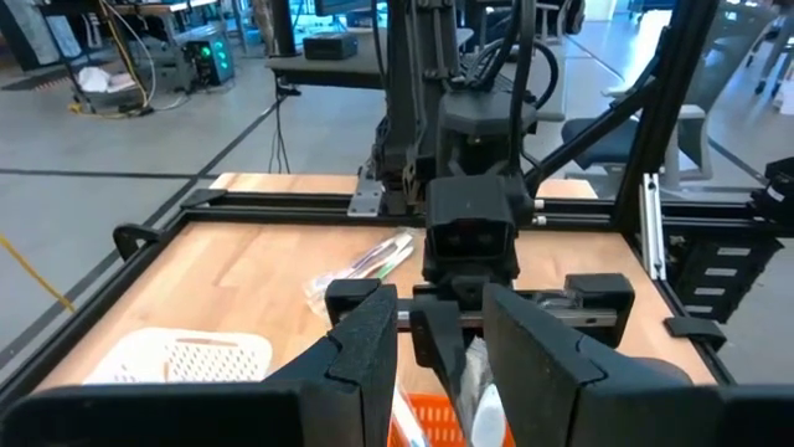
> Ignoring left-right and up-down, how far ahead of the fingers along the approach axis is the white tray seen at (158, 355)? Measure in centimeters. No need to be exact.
about 22 centimeters
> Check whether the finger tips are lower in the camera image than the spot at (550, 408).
no
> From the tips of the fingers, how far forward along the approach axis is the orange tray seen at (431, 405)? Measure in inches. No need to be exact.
about 7 inches
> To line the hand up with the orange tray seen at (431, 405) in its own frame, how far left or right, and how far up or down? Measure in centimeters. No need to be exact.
2 centimeters right, 20 centimeters down
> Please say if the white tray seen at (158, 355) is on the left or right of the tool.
left
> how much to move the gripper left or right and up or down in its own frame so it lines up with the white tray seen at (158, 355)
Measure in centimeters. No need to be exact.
24 centimeters left, 19 centimeters down
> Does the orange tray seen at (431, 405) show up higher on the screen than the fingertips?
no
